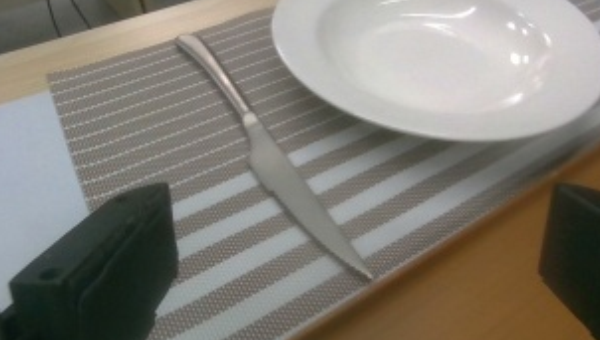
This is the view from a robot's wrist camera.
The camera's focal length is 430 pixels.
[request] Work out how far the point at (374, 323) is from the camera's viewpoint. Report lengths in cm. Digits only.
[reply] 18.1
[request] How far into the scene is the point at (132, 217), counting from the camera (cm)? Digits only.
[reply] 7.8
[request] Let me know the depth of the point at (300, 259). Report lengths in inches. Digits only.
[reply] 8.1
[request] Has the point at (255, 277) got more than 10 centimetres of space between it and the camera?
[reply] yes
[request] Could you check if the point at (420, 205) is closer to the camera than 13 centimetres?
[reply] no
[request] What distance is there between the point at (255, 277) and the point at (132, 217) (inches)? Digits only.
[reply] 5.1
